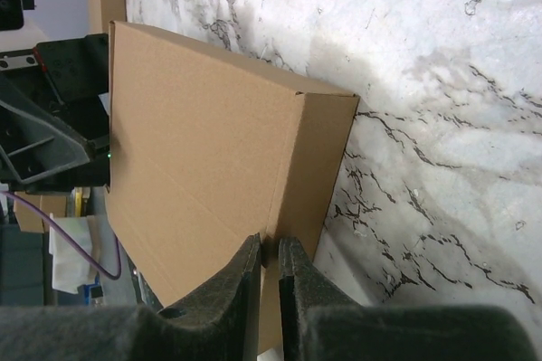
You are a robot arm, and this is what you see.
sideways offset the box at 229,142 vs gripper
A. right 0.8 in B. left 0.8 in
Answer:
B.
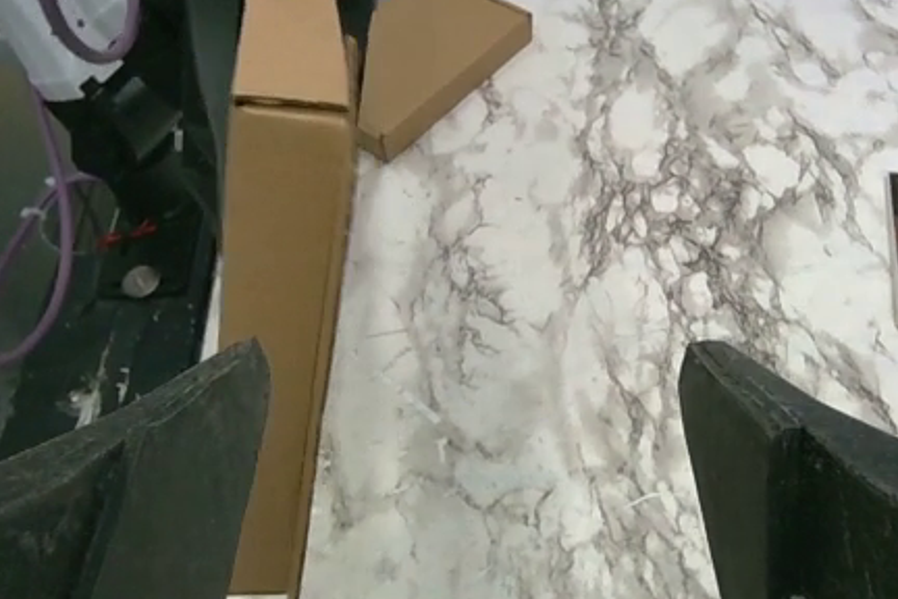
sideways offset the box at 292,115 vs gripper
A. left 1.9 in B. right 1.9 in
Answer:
A.
